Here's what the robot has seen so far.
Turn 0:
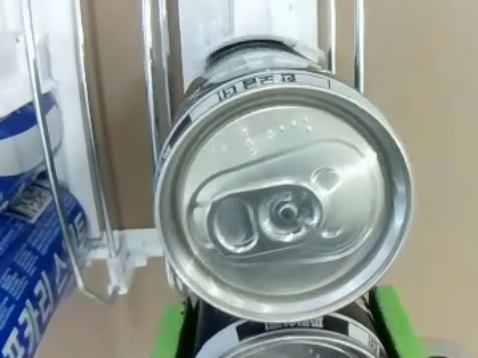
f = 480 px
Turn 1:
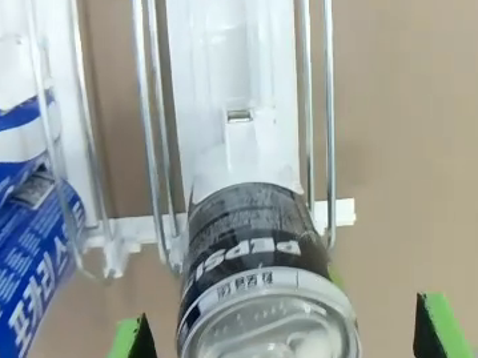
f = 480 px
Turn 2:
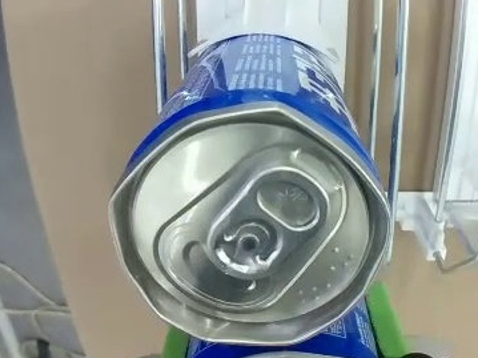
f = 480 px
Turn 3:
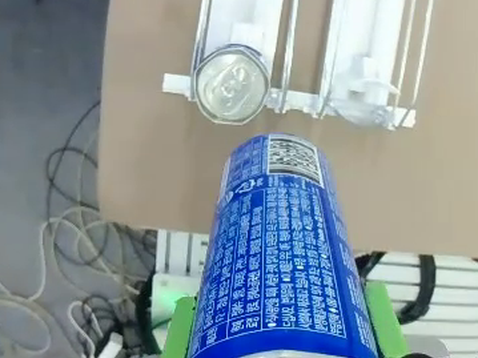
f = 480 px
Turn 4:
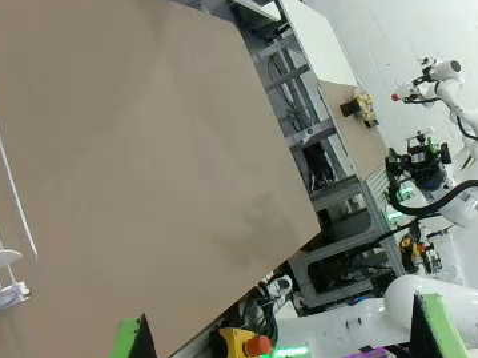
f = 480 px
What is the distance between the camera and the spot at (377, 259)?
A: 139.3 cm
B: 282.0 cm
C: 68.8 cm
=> B
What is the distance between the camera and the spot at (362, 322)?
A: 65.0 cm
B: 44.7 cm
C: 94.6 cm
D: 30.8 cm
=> C
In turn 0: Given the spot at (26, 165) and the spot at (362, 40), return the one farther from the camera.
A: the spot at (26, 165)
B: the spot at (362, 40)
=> B
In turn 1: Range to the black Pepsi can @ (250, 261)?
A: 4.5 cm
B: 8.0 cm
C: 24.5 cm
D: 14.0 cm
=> D
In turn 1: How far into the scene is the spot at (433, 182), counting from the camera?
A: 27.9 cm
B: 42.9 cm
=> A
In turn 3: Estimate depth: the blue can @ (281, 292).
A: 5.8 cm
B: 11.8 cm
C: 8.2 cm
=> B
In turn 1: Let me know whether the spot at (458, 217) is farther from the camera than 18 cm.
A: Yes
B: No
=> A
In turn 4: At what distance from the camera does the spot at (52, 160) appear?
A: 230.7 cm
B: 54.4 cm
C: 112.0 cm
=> B
